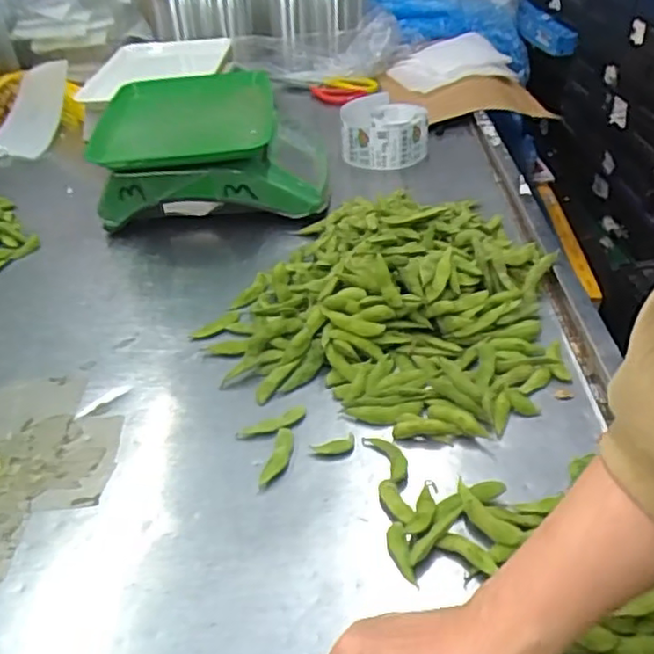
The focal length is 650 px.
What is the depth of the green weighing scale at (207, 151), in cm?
89.0
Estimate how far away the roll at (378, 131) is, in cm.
97.8
